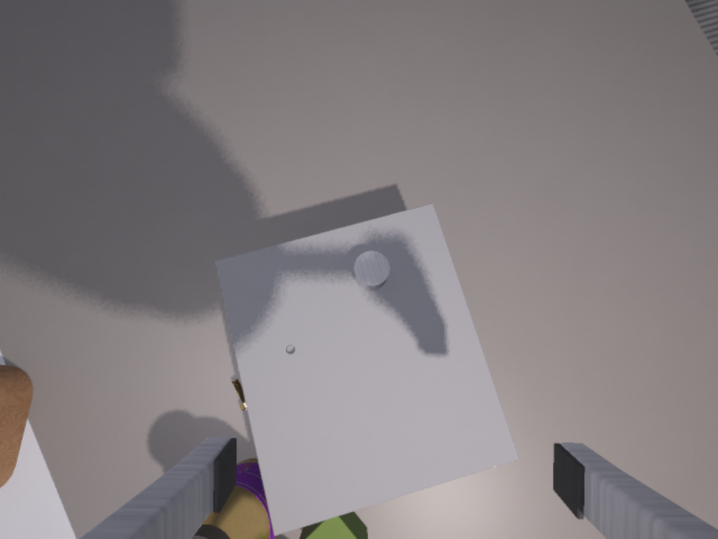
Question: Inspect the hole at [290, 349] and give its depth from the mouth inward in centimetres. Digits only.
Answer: 0.4

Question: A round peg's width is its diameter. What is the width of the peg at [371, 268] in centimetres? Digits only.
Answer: 1.9

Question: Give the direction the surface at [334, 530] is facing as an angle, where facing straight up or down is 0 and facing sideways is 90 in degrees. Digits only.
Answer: 0

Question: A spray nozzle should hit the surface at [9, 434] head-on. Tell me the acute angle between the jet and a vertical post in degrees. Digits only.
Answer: 90

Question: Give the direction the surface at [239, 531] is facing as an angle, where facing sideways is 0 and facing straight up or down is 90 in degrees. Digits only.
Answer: 25

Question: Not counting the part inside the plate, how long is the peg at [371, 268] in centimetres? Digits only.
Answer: 1.5

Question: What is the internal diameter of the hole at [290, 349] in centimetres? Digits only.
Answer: 0.5

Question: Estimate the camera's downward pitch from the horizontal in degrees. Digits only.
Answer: 77

